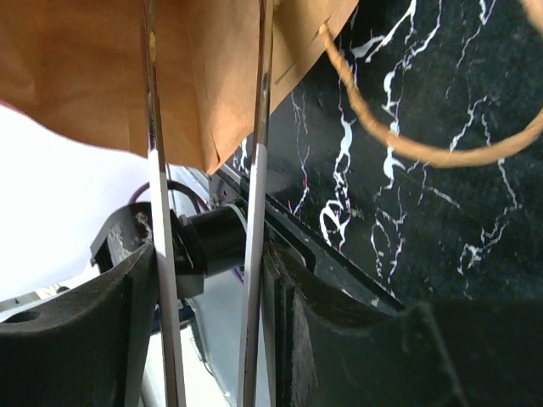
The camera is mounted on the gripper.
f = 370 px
**Left or right of the gripper: the paper bag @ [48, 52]? Tell me briefly.**
The answer is left.

**What's the remaining forward stroke to the paper bag? A rough figure will do. Tell me briefly.**
6 inches along the approach axis.

